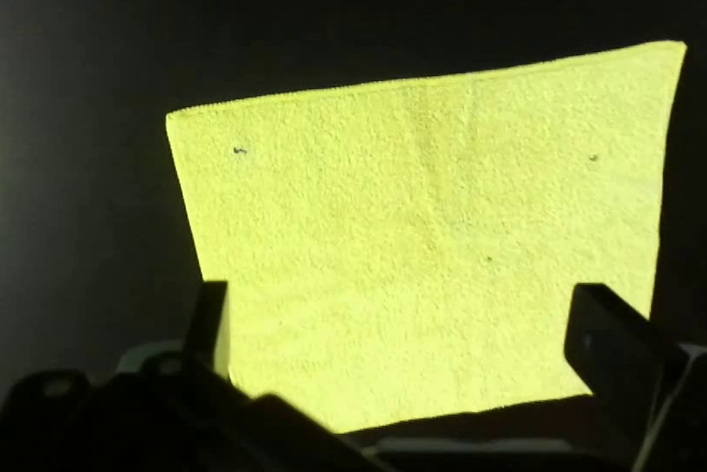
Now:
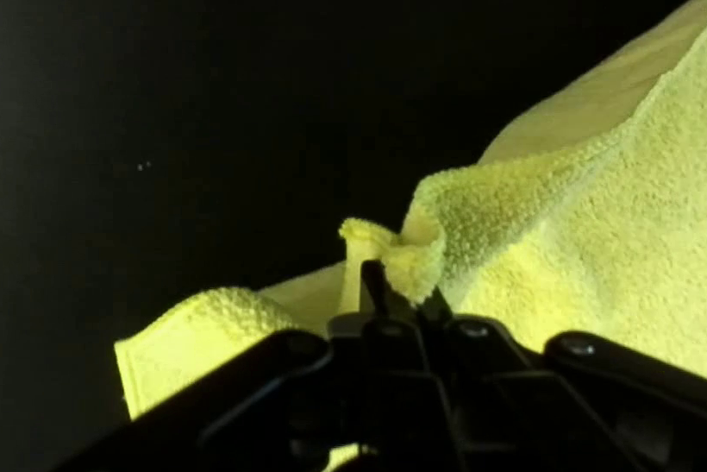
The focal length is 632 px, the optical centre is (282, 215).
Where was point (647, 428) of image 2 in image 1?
on the gripper
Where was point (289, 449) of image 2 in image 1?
on the gripper
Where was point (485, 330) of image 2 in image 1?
on the gripper
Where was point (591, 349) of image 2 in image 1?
on the gripper
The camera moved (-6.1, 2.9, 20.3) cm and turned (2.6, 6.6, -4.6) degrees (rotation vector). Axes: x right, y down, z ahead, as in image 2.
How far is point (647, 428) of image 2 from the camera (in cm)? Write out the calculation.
Match in image 1: it moves with the camera, so can't triangulate
Estimated depth ≈ 11.2 cm
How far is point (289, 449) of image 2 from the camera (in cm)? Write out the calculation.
Match in image 1: it moves with the camera, so can't triangulate
Estimated depth ≈ 12.3 cm
